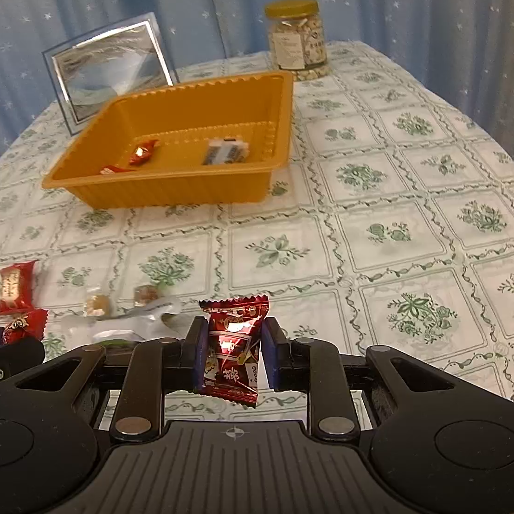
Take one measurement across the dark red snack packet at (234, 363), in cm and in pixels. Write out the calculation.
Actual size: about 4.4 cm
Edges: (233, 298), (235, 401)
Apparent size = sqrt((235 - 233)^2 + (401 - 298)^2) = 103 px
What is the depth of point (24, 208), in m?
0.439
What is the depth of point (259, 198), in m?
0.341
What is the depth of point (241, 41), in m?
0.730
